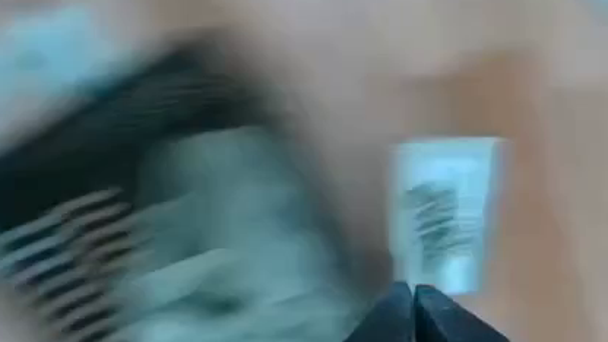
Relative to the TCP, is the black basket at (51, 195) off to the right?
no
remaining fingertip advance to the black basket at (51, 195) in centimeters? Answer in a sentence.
Depth-wise, along the approach, the black basket at (51, 195) lies in front of the fingers by 9.0 cm.
